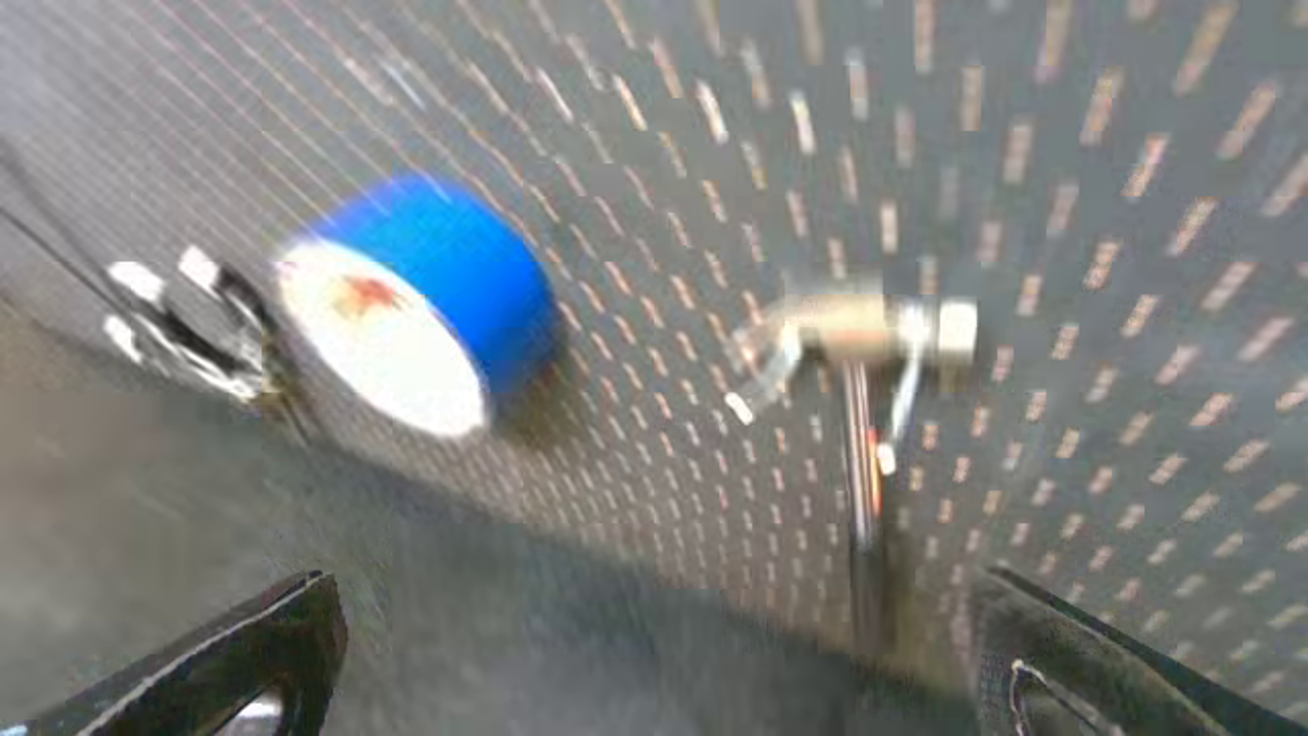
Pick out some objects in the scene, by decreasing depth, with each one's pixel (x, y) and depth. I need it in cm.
1. black and silver clamp: [252, 364]; 43.8 cm
2. metal pegboard hook: [767, 387]; 22.7 cm
3. blue tape roll: [413, 291]; 22.3 cm
4. black and silver clamp: [855, 328]; 18.7 cm
5. gray pegboard: [1116, 189]; 13.7 cm

